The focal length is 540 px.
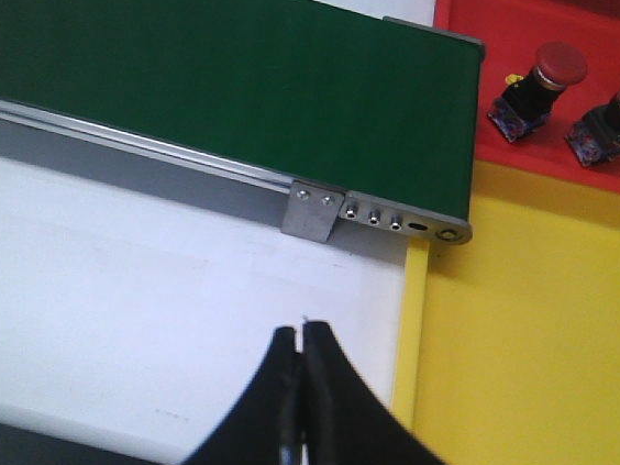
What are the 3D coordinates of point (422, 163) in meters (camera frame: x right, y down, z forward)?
(0.071, -0.044, 0.343)

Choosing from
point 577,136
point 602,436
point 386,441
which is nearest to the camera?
point 386,441

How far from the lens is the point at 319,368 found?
0.303 ft

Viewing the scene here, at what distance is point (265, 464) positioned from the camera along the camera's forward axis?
6.7 centimetres

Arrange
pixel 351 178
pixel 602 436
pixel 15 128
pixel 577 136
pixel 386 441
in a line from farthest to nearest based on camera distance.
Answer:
pixel 577 136
pixel 15 128
pixel 602 436
pixel 351 178
pixel 386 441

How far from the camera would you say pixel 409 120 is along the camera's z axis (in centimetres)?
35.6

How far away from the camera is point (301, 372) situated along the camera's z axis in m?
0.092

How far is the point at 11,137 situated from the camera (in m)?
0.383

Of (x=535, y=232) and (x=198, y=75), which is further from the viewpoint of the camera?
(x=535, y=232)

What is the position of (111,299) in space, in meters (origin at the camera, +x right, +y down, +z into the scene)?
(-0.126, 0.042, 0.343)

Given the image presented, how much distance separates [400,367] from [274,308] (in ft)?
0.290

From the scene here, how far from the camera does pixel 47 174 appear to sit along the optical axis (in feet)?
1.228

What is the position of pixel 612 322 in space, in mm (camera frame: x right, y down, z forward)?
(212, 63, 390)

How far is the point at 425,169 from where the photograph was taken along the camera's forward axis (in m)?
0.341

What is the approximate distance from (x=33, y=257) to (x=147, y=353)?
0.324 ft

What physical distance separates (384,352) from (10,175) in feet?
0.920

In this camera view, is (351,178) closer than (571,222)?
Yes

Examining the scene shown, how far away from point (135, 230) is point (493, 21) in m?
0.383

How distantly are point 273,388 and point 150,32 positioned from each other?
32.6 cm

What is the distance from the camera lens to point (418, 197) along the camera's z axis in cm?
33.0

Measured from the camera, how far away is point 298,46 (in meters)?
0.369

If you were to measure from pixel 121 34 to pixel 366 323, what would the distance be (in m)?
0.249

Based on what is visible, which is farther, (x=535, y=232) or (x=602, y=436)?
(x=535, y=232)
